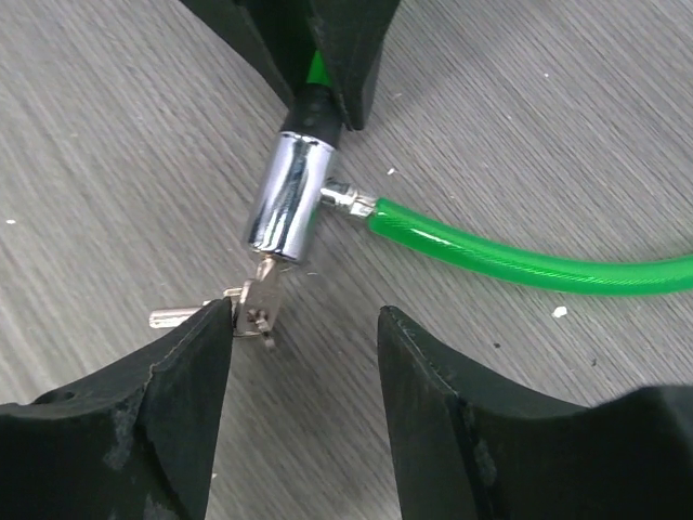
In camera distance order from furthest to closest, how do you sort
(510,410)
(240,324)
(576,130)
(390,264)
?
(576,130)
(390,264)
(240,324)
(510,410)

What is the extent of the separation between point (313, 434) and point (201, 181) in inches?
3.89

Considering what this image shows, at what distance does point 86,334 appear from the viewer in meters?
0.154

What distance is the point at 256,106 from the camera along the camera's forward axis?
7.05 inches

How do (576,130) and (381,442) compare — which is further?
(576,130)

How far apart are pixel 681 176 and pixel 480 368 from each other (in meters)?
0.155

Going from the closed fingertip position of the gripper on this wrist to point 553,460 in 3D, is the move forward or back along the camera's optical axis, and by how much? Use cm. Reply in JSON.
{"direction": "back", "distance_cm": 10.0}

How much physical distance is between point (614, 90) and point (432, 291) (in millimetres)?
116

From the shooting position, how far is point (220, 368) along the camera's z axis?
12.8 cm

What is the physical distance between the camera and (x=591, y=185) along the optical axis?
0.620 feet

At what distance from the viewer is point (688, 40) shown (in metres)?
0.208

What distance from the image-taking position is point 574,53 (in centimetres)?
20.1

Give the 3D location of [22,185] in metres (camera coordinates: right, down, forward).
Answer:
(-0.119, -0.027, 0.162)

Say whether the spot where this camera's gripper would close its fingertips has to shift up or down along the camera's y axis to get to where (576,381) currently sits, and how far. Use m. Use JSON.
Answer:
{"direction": "down", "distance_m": 0.026}

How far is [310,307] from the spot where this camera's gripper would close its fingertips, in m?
0.017

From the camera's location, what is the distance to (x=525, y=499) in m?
0.055

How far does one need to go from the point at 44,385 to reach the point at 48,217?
0.195ft

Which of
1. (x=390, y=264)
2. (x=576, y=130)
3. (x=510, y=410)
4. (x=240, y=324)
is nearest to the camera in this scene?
(x=510, y=410)

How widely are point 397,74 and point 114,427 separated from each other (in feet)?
0.557

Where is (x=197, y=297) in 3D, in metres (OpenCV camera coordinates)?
(-0.053, 0.013, 0.162)

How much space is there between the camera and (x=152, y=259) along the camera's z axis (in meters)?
0.162

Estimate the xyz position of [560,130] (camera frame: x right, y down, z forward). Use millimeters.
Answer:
(84, -51, 193)

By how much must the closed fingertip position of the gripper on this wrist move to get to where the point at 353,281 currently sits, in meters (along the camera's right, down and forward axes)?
(0.017, -0.010, 0.021)

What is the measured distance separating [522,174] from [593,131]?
0.120ft

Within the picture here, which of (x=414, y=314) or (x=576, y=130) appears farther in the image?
(x=576, y=130)

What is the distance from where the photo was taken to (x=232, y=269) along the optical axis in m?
0.165

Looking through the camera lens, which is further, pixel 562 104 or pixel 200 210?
pixel 562 104
